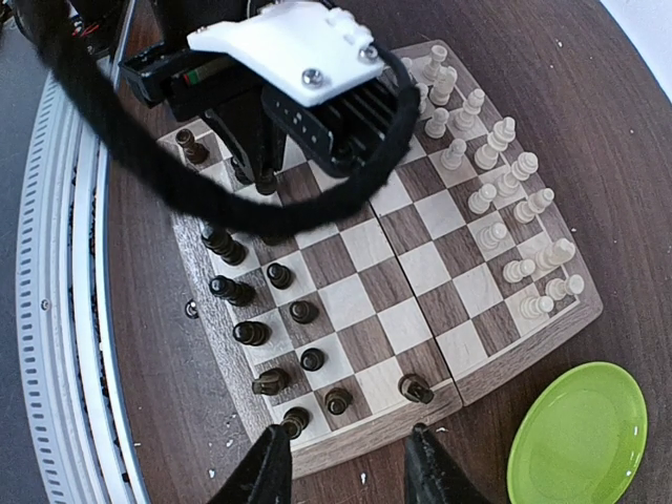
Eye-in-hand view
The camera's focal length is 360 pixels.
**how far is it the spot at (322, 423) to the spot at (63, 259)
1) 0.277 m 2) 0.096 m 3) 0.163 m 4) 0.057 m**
1

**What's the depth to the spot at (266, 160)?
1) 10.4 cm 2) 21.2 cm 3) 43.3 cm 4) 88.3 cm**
2

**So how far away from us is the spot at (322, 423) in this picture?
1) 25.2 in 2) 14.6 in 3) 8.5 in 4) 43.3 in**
3

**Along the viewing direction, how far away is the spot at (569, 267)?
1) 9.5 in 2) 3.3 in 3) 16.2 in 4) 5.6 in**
1

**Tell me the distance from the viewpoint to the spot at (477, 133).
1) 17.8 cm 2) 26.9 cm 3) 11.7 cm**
2

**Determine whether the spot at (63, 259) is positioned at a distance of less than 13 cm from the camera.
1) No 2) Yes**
1

